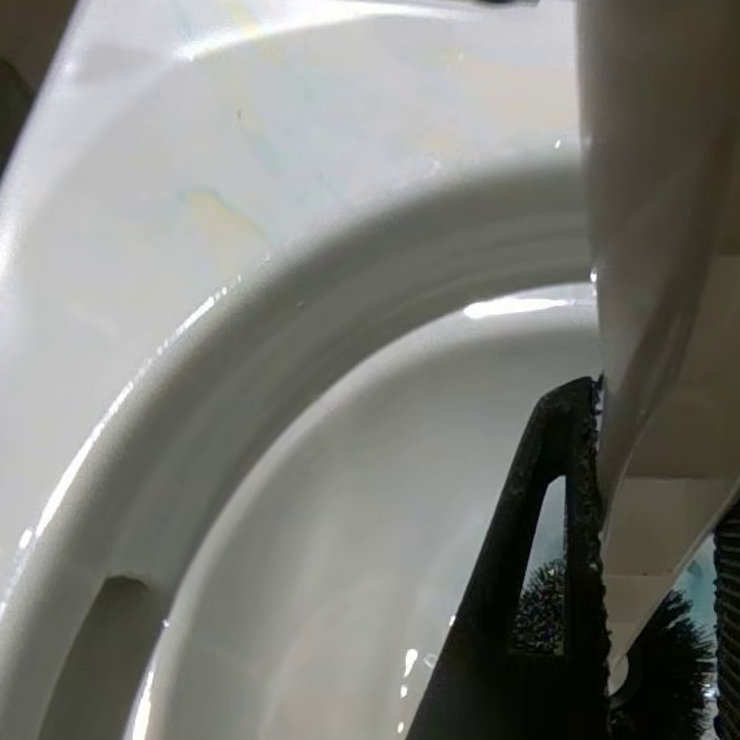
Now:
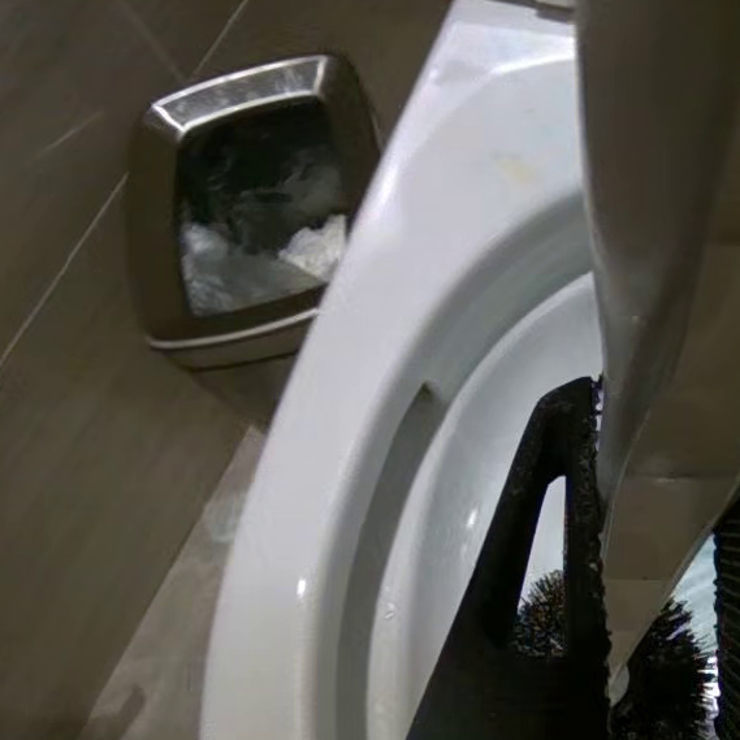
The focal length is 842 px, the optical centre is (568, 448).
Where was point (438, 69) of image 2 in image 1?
[78, 60]
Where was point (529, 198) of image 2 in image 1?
[247, 259]
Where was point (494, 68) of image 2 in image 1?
[174, 51]
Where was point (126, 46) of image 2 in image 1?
out of view
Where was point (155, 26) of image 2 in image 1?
out of view
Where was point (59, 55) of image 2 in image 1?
out of view
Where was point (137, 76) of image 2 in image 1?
out of view
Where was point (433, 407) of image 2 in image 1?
[140, 610]
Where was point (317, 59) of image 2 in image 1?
out of view
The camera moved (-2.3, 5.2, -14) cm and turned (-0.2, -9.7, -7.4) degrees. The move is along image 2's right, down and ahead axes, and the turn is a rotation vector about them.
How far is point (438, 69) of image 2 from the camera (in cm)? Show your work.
Same point in image 1: (78, 60)
Lens distortion: small
With the camera's turn undone = (78, 60) rotated by (0.2, 9.7, 7.4) degrees = (301, 38)
Disparity in x = 301 - 438 = -137 px
Pixels from centre = 301 - 568 = -267 px
Depth = (focal length * move right - pixels from centre * move ahead) / disparity = (842 * (-2.3) - (-267) * (-14)) / (-137) = (-1936.6 - 3738) / (-137) = -5674.6 / (-137) = 41.4 cm
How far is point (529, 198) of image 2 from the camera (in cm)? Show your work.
Same point in image 1: (247, 259)
Lens distortion: small
With the camera's turn undone = (247, 259) rotated by (0.2, 9.7, 7.4) degrees = (427, 235)
Disparity in x = 427 - 529 = -102 px
Pixels from centre = 427 - 568 = -141 px
Depth = (focal length * move right - pixels from centre * move ahead) / disparity = (842 * (-2.3) - (-141) * (-14)) / (-102) = (-1936.6 - 1974) / (-102) = -3910.6 / (-102) = 38.3 cm
